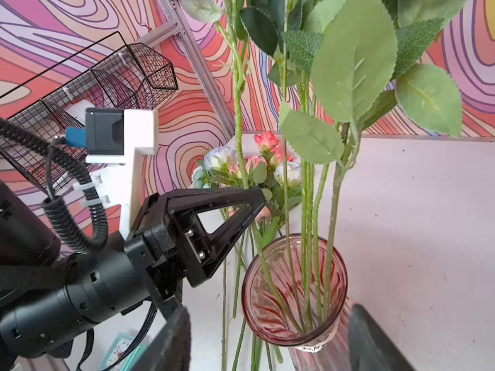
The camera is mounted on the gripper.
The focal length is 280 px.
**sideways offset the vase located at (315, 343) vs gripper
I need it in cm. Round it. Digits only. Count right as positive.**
+5

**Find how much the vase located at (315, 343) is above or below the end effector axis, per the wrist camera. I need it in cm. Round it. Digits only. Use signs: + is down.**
+15

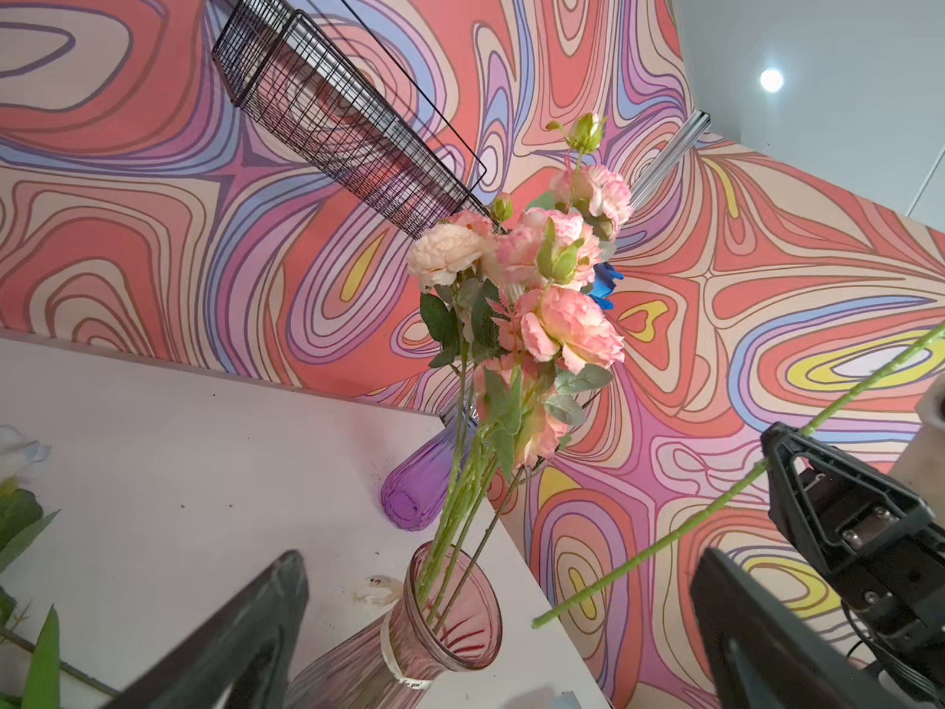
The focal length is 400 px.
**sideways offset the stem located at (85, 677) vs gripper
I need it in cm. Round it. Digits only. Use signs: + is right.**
-32

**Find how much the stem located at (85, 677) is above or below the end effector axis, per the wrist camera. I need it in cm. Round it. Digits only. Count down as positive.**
+26

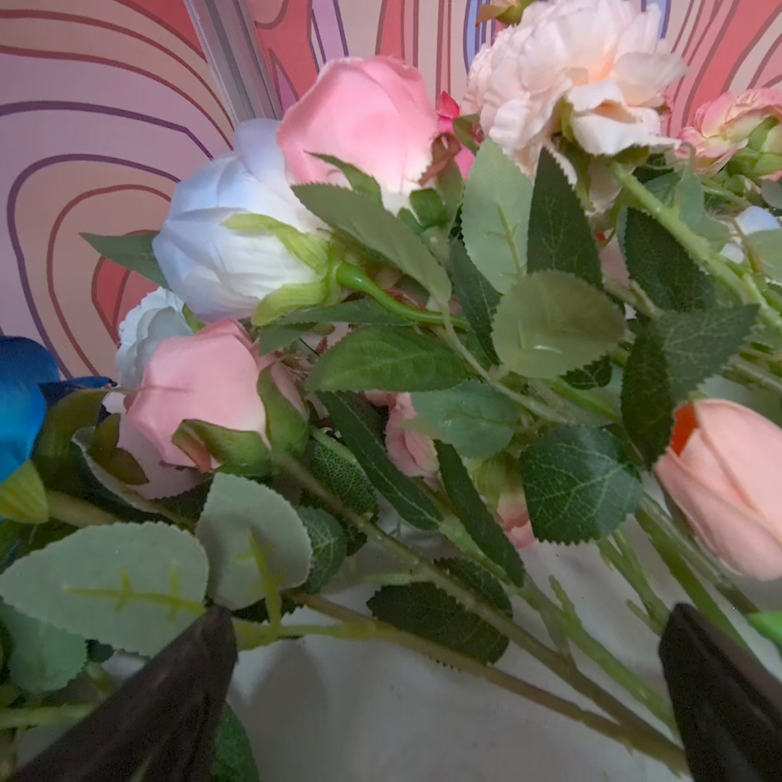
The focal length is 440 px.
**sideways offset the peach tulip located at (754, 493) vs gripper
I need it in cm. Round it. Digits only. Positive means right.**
+7

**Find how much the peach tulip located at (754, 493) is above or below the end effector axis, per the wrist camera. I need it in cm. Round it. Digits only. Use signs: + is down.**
-2

